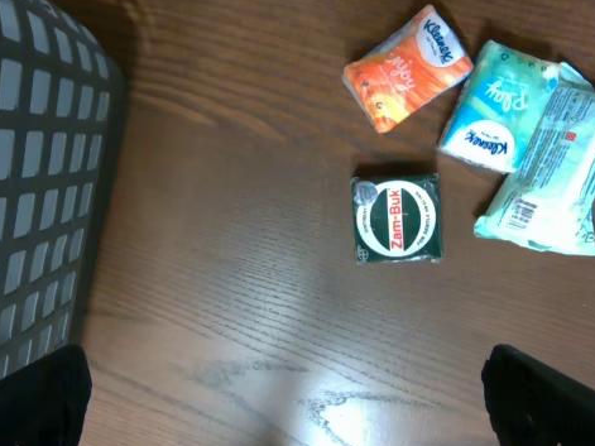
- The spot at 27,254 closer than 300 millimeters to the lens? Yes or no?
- yes
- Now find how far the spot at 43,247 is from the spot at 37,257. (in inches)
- 0.3 inches
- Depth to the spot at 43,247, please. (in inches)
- 10.2 inches
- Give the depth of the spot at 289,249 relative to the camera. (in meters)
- 0.337 meters
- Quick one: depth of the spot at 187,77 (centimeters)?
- 32.8 centimeters
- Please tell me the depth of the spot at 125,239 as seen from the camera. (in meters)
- 0.355 meters
